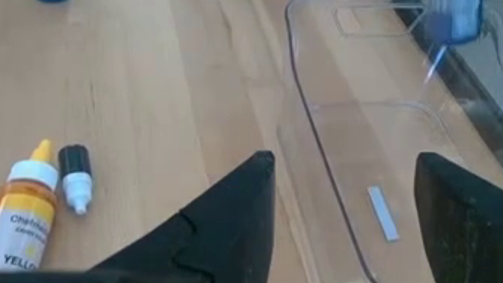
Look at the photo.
As the camera sees it, are both 'the gripper isn't left of the yellow bottle @ [9, 217]' and 'the yellow bottle @ [9, 217] isn't right of the gripper' true?
Answer:
yes
Suppose a fan blew on the yellow bottle @ [9, 217] from the side that faces the centre of the picture. Which way would it get pushed, left or right?
Answer:
left
